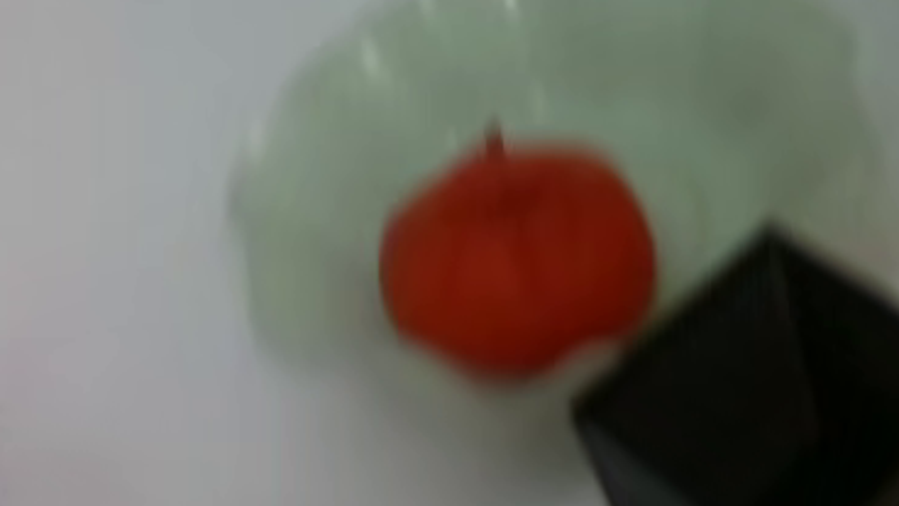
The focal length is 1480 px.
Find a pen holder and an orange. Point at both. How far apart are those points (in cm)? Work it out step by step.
Pen holder: at (804, 473), depth ≈ 43.4 cm
Orange: at (516, 253), depth ≈ 46.3 cm
Difference in the image plane ≈ 10.6 cm
Depth difference = 46.3 − 43.4 = 2.9 cm
Total distance = √(difference in the image plane² + depth difference²) = √(10.6² + 2.9²) = 11.0 cm
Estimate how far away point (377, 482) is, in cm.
46.6
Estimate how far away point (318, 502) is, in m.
0.464
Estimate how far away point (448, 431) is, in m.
0.475
